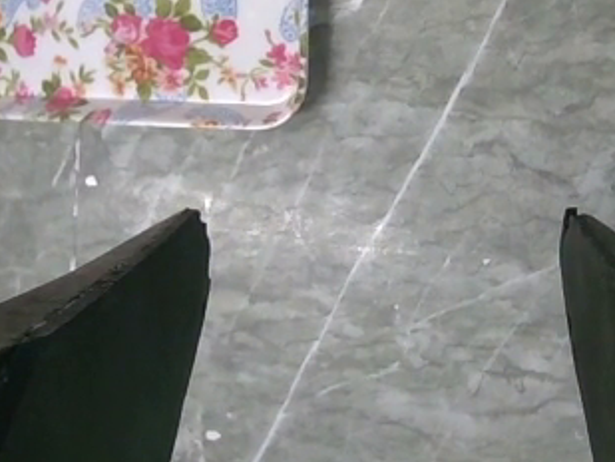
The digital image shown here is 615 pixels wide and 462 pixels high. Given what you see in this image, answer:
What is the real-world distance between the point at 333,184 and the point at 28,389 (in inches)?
11.12

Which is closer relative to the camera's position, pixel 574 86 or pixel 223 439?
pixel 574 86

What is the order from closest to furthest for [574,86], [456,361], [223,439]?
[574,86]
[456,361]
[223,439]

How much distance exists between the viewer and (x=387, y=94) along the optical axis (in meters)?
0.344

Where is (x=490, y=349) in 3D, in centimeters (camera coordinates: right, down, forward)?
(8.4, 5.4, 35.7)

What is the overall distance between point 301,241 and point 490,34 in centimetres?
13.1

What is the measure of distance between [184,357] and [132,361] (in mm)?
24

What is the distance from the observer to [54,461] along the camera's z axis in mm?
95

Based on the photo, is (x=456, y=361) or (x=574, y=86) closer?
(x=574, y=86)

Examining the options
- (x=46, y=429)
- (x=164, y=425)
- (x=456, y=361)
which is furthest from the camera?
(x=456, y=361)

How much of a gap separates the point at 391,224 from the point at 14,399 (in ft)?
0.929

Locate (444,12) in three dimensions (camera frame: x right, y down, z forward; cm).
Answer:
(5.9, -9.4, 32.6)

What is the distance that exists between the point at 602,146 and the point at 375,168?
3.97 inches

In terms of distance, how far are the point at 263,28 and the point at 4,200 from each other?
174mm

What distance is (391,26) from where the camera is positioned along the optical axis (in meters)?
0.336

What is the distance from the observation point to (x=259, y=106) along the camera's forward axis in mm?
365

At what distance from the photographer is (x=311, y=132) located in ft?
1.187

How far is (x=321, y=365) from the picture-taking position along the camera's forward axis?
39.0 centimetres

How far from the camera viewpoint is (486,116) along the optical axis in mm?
331

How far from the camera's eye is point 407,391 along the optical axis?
0.378m

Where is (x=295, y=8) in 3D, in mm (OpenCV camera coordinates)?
(-5, -100, 347)

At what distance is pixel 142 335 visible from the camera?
11.9 cm

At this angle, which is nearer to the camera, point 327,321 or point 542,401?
point 542,401
